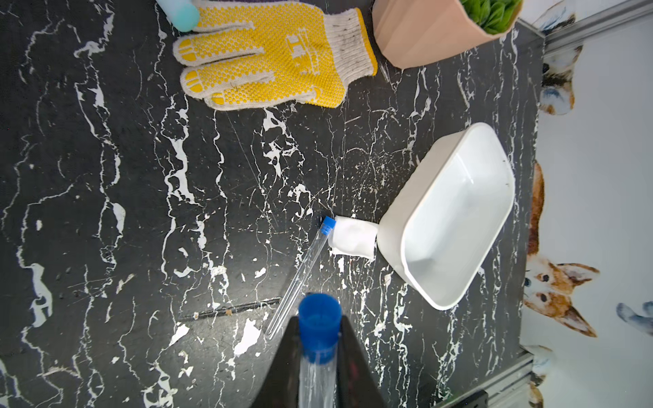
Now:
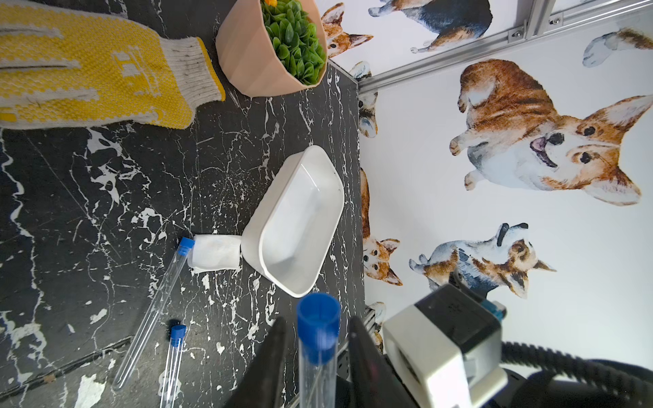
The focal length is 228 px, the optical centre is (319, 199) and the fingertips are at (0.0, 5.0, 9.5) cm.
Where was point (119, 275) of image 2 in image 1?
[276, 242]
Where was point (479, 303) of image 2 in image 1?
out of view
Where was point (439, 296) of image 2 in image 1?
out of view
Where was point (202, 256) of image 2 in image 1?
[340, 238]
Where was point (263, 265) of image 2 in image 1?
[404, 263]
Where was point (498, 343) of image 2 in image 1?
out of view
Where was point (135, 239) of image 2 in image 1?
[289, 212]
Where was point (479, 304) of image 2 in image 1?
out of view
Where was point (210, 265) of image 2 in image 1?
[347, 249]
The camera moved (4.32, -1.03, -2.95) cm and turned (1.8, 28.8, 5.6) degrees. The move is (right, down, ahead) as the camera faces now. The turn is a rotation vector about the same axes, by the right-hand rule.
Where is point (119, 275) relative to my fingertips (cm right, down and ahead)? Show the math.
Match in image 1: (276, 242)
Lens distortion: small
With the camera's turn undone = (276, 242) rotated by (-1.8, -28.8, -5.6) degrees = (137, 274)
Parallax in x = 137 − 119 = 18 px
Pixels from centre = 137 − 319 = -182 px
Depth = (focal length × move right − pixels from centre × move ahead) / parallax = (228 × 4.32 − (-182) × (-2.95)) / 18 = (984.96 − 536.9) / 18 = 448.06 / 18 = 24.9 cm
Right of the camera ≈ -21.8 cm
Down from the camera ≈ 7.8 cm
Offset = (right, down, depth) − fingertips = (-21.8, 7.8, 24.9) − (0.0, 5.0, 9.5) = (-21.8, 2.8, 15.4) cm
Between the fingers? no
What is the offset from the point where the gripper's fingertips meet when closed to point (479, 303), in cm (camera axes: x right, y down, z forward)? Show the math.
Match in image 1: out of view, so can't triangulate
Depth ≈ 12.6 cm
Right of the camera ≈ 8.9 cm
Down from the camera ≈ 5.4 cm
Offset = (right, down, depth) − fingertips = (8.9, 5.4, 12.6) − (0.0, 5.0, 9.5) = (8.9, 0.4, 3.1) cm
Between the fingers? no
